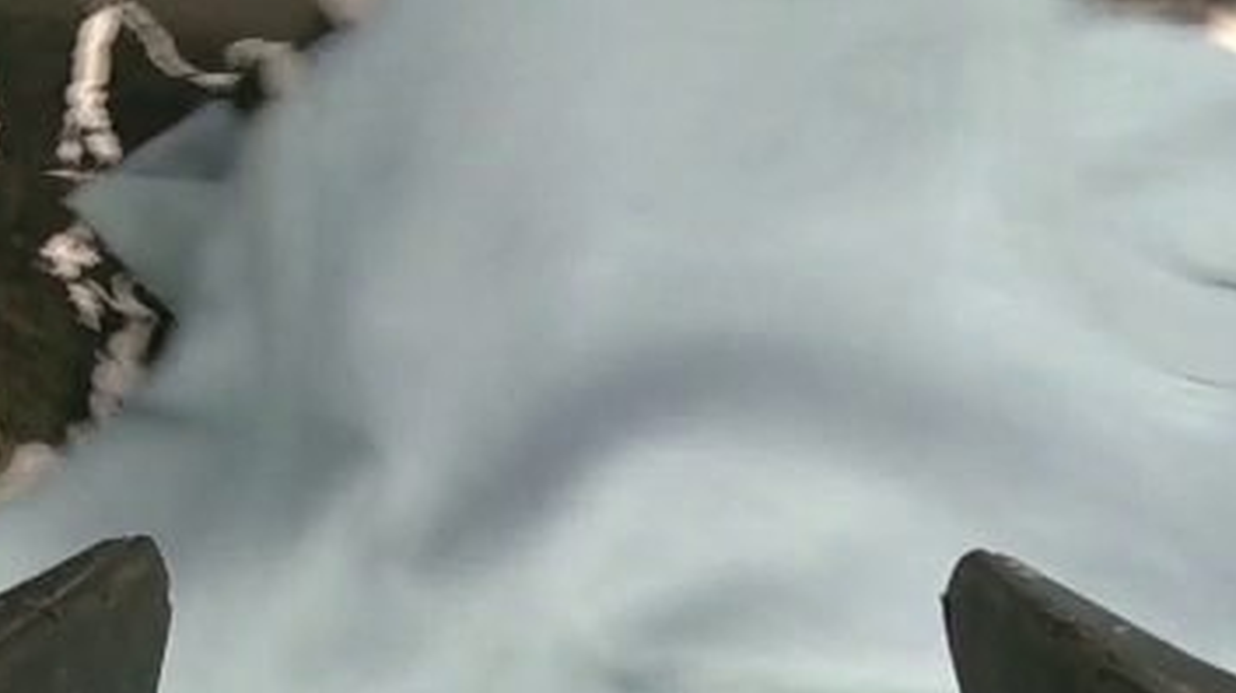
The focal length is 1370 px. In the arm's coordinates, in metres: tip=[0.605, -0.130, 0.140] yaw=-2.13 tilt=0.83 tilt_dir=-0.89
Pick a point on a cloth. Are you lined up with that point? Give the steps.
Cloth: pixel (737, 250)
Where the gripper would land if lowered straight down: (354, 444)
Gap right in the image ≈ 0.079 m
Gap up in the image ≈ 0.039 m
Image right, in the arm's axes = (cos(yaw), sin(yaw)) = (cos(-2.13), sin(-2.13)) = (-0.531, -0.848)
Image up, in the arm's axes = (-sin(yaw), cos(yaw)) = (0.848, -0.531)
Move = gap right * image right + gap up * image up = 0.079 * (-0.531, -0.848) + 0.039 * (0.848, -0.531) = (-0.009, -0.088) m
Target = tip + move = (0.605, -0.130) + (-0.009, -0.088) = (0.596, -0.218) m
Distance to move = sqrt((-0.009)^2 + (-0.088)^2) = 0.088 m
Lined up (within 0.02 m)? 0.088 >= 0.02, so no
